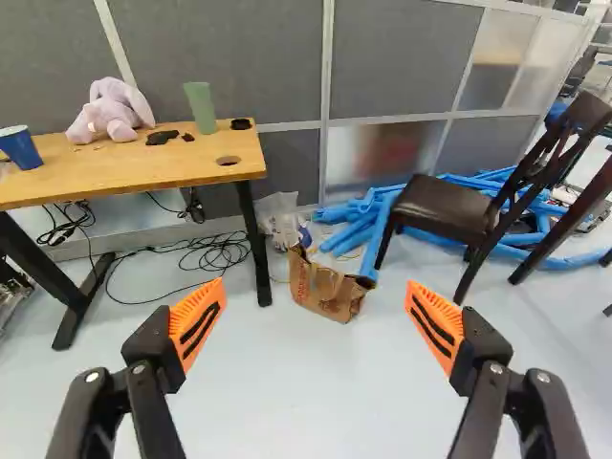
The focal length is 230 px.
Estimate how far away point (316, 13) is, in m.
0.937
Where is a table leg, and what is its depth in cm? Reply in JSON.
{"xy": [258, 239], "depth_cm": 107.5}
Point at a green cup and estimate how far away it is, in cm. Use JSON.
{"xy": [198, 91], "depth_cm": 80.2}
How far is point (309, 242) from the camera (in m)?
1.361
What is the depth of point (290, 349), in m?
0.957
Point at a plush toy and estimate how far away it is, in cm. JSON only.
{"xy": [118, 109], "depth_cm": 82.4}
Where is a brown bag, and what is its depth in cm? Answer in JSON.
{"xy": [332, 294], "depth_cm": 97.8}
